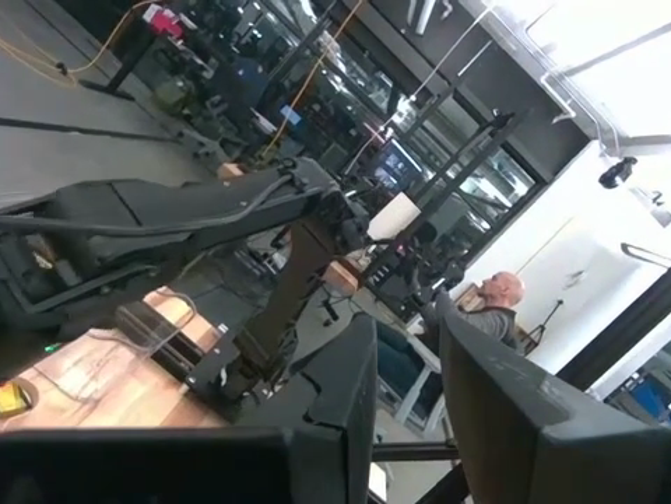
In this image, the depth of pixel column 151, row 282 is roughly 1.0 feet.
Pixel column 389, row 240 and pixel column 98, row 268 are 6.5 feet apart.
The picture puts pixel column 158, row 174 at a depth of 12.7 feet.
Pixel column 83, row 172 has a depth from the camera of 9.8 feet.
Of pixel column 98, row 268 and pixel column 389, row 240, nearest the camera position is pixel column 98, row 268.
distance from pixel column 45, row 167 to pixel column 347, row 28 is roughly 9.3 feet
